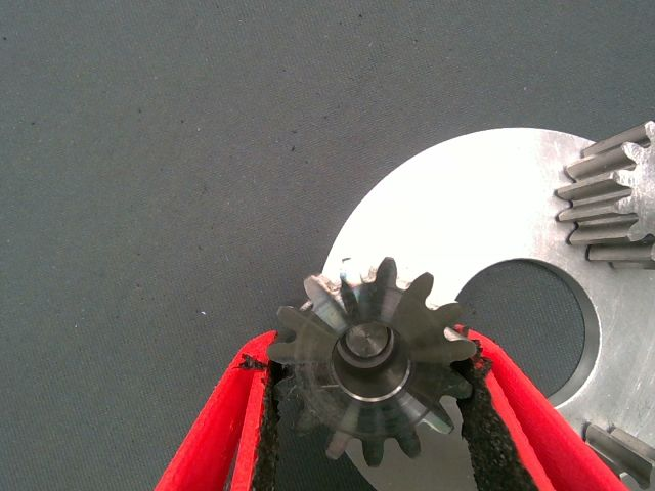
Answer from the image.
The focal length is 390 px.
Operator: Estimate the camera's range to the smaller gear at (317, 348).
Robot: about 3.0 inches
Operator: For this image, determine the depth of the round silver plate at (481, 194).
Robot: about 5.0 inches
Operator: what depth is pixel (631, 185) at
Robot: about 4.0 inches
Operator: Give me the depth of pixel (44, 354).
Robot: about 5.2 inches
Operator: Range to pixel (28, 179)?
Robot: about 5.2 inches
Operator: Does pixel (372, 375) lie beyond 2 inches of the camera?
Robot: yes
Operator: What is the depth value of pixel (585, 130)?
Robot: about 5.3 inches
